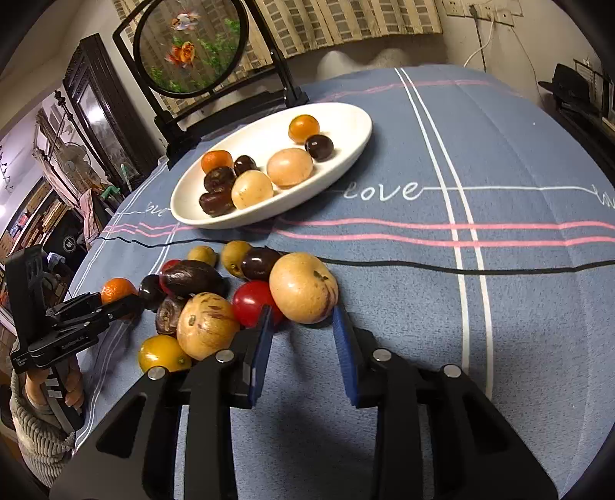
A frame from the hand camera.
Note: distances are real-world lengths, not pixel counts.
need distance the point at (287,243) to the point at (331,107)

8.8 inches

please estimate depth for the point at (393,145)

8.3 inches

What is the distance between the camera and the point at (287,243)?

7.2 inches

